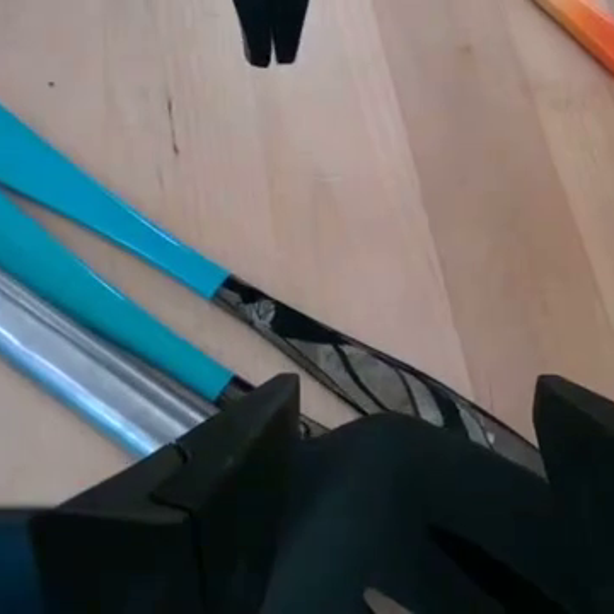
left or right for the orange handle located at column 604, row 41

The orange handle located at column 604, row 41? right.

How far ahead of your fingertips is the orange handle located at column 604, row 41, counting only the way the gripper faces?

12.9 centimetres.

